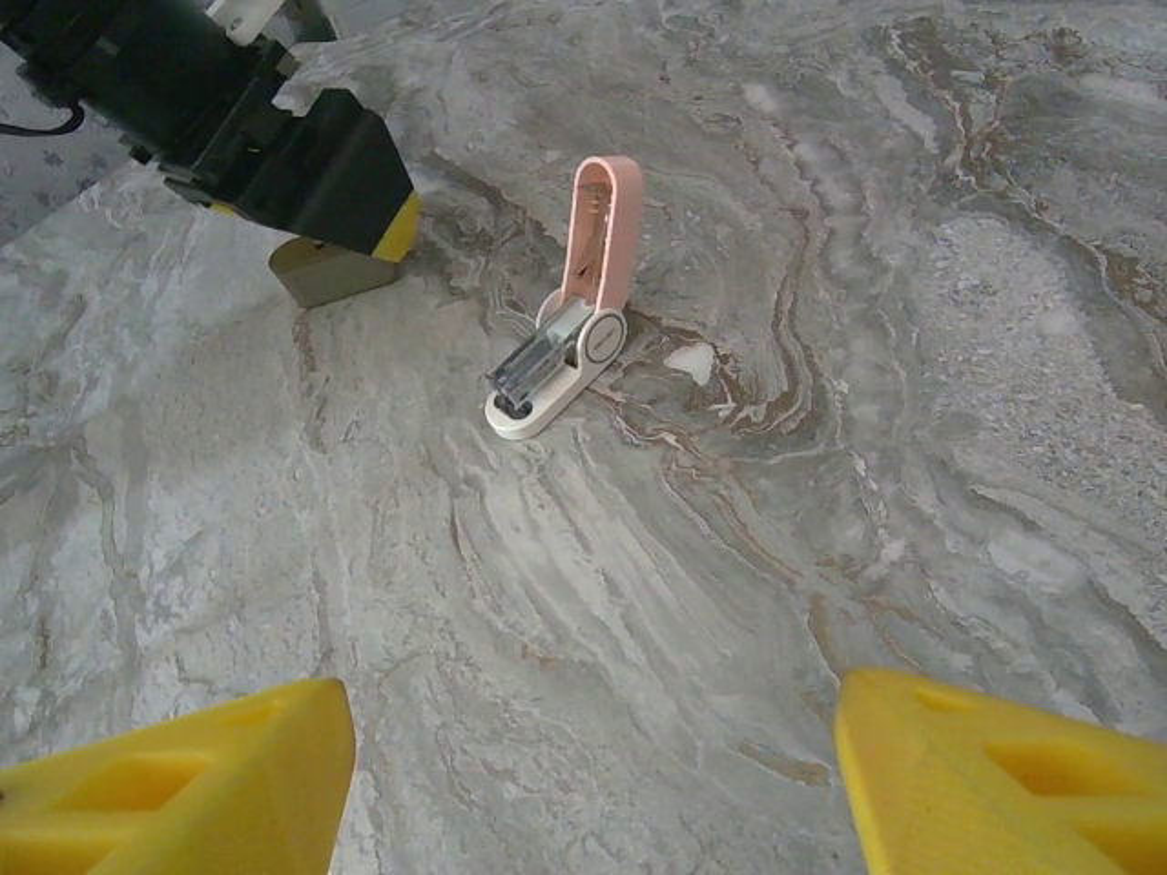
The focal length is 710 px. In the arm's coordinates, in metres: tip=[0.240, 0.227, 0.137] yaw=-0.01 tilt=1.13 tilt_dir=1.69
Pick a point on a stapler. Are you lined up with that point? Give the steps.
Stapler: at (580, 327)
Spot straight below the gripper: (718, 851)
Error right in the picture ~ -0.027 m
Error up in the picture ~ 0.176 m
Picture right, in the arm's axes = (cos(yaw), sin(yaw)) = (cos(-0.01), sin(-0.01)) = (1.000, -0.010)
Picture up, in the arm's axes = (-sin(yaw), cos(yaw)) = (0.010, 1.000)
Move = error right * picture right + error up * picture up = -0.027 * (1.000, -0.010) + 0.176 * (0.010, 1.000) = (-0.025, 0.176) m
Target = tip + move = (0.240, 0.227) + (-0.025, 0.176) = (0.215, 0.403) m
Distance to move = sqrt((-0.025)**2 + 0.176**2) = 0.178 m
Lined up (within 0.02 m)? 0.178 >= 0.02, so no
